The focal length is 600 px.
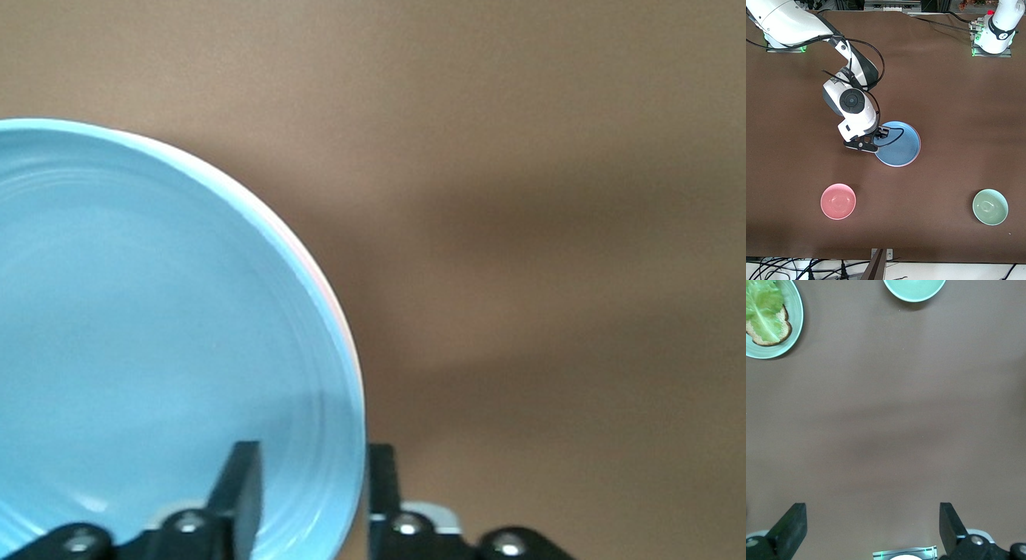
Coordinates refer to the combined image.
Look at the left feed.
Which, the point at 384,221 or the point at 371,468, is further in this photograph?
the point at 384,221

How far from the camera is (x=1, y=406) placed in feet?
0.787

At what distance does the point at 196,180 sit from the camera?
0.650ft

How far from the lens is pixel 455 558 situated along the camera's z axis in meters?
0.116

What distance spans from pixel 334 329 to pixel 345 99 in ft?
0.272

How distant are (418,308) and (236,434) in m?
0.086

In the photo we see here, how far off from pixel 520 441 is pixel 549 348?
4.0 cm

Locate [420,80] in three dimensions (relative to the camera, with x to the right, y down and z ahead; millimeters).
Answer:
(16, -70, 207)

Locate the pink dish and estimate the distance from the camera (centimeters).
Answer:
[342,336], 18.8 centimeters

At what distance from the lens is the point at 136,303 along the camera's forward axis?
0.226 meters

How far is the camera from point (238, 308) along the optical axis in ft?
0.723

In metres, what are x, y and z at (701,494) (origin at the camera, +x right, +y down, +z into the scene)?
(0.128, 0.083, 0.236)

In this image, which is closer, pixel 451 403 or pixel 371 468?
pixel 371 468

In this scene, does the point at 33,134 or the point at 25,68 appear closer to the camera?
the point at 33,134

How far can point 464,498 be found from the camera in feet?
0.799

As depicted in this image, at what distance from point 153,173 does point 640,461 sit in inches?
8.34

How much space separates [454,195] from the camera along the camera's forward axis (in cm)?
21.6

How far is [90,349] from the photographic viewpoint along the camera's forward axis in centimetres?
23.3
